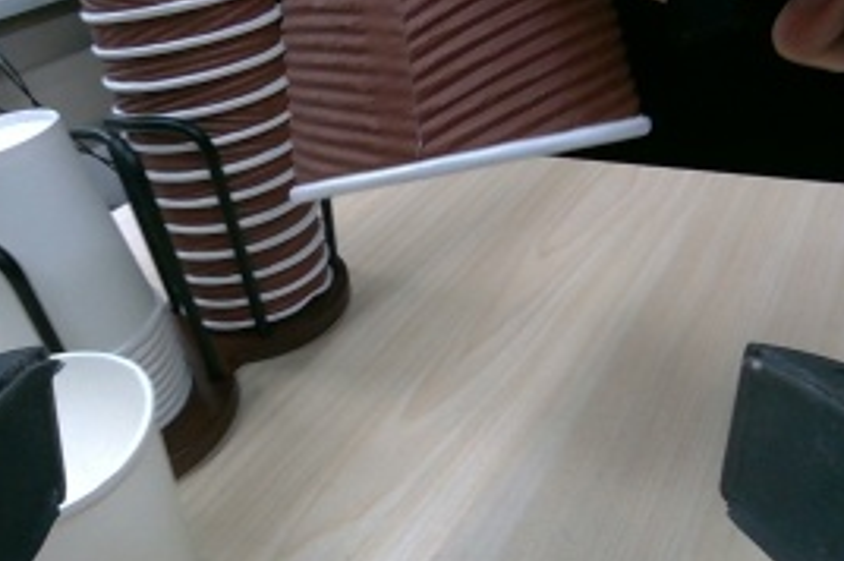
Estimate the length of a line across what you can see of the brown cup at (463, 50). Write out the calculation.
Physical size ≈ 7.5 cm
Edge pixels: (284, 68), (620, 36)
Apparent size = √((620 − 284)² + (68 − 36)²) = 338 px
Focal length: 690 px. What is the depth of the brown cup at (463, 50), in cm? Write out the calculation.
Distance from the camera = focal length × physical size / apparent size = 690 × 7.5 / 338 = 15.3 cm
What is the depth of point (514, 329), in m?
0.339
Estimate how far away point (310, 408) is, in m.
0.318
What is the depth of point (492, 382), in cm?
31.1
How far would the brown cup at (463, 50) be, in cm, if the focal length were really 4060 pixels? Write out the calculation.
Distance from the camera = focal length × physical size / apparent size = 4060 × 7.5 / 338 = 90.1 cm
